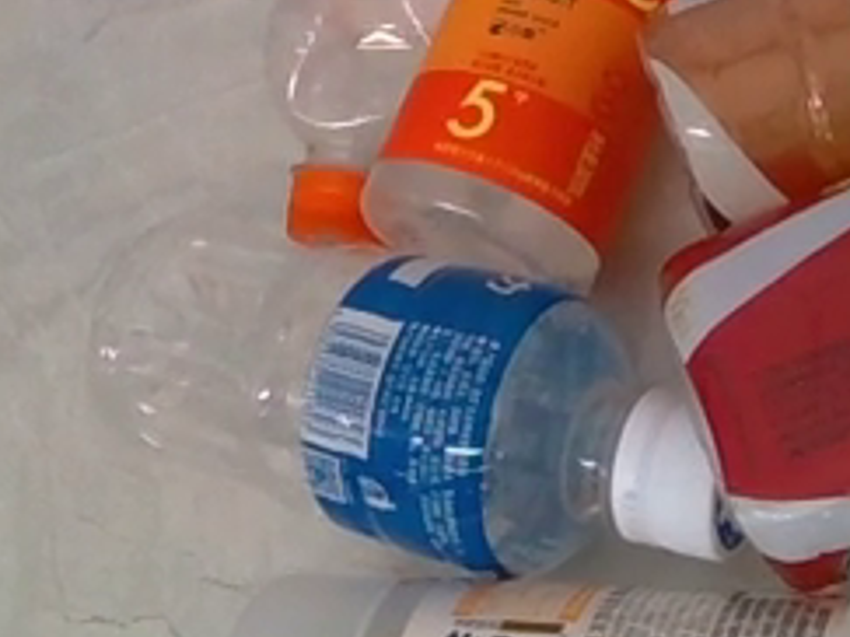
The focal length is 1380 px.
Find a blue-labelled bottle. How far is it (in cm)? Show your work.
Pixel: (459, 411)
Opposite edges: (388, 545), (448, 268)
Span in pixels = sqrt((448 - 388)^2 + (545 - 268)^2) = 283 px
Real span: about 6.0 cm
Distance from the camera = focal length * real span / span in pixels = 1380 * 6.0 / 283 = 29.3 cm
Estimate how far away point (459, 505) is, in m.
0.27
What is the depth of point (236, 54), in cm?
44.9
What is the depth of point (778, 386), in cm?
24.1
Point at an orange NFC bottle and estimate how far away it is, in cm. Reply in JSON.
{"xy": [522, 134], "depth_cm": 30.3}
